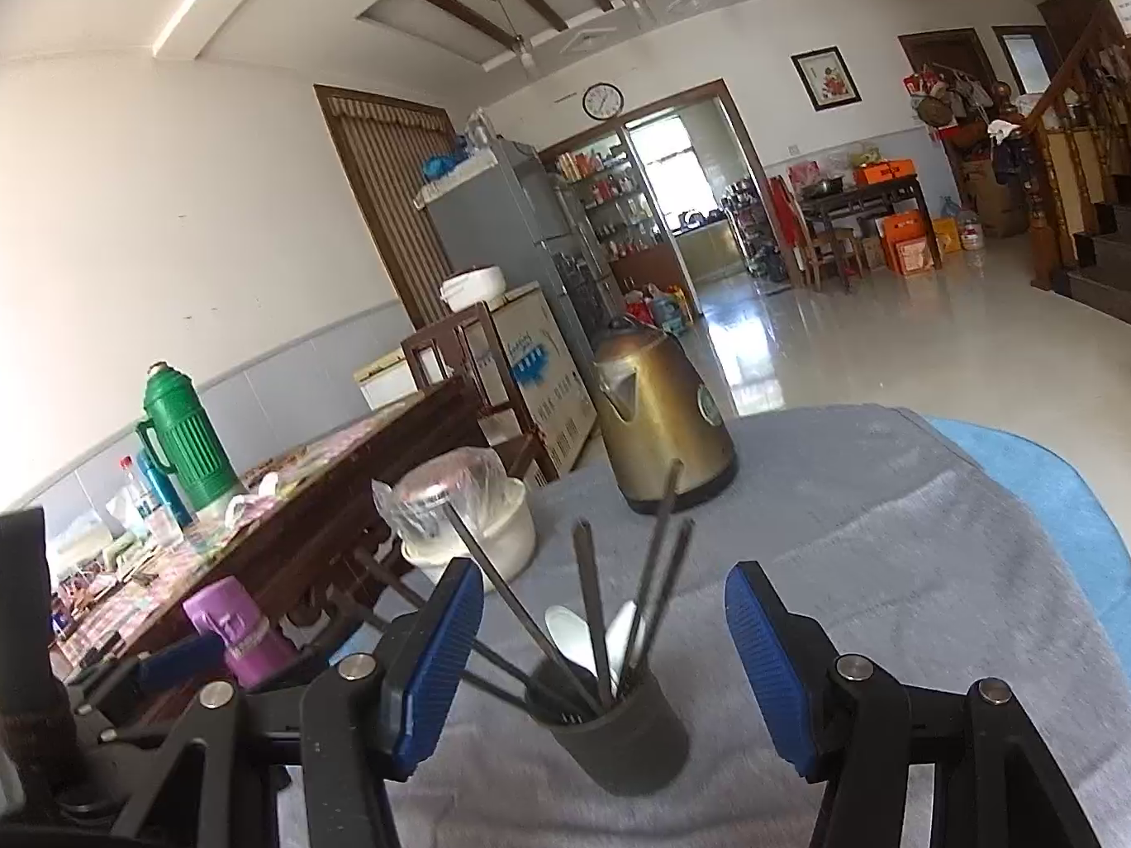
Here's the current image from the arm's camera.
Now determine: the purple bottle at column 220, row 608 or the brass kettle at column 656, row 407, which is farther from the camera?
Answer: The brass kettle lies farther out.
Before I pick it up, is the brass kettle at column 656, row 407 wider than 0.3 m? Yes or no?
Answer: No
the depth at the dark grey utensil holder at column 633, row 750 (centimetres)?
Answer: About 25.9 cm from the camera.
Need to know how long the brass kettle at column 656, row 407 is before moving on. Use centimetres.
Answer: around 24.0 cm
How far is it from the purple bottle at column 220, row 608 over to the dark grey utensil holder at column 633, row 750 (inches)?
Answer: My estimate is 13.4 in.
